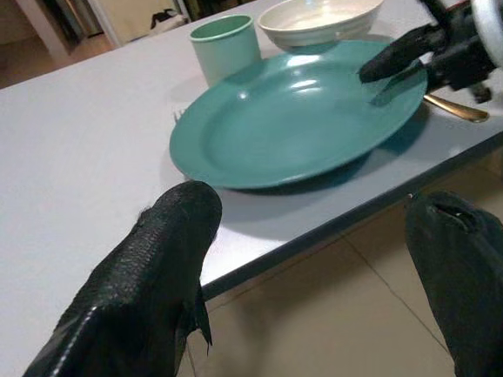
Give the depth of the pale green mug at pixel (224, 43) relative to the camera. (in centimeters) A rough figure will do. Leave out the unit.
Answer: 37
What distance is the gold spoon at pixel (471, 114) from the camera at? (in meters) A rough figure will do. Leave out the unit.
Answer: 0.30
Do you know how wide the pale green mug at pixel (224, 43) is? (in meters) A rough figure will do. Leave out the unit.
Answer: 0.07
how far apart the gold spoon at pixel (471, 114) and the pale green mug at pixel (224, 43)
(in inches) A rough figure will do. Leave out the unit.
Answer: 10
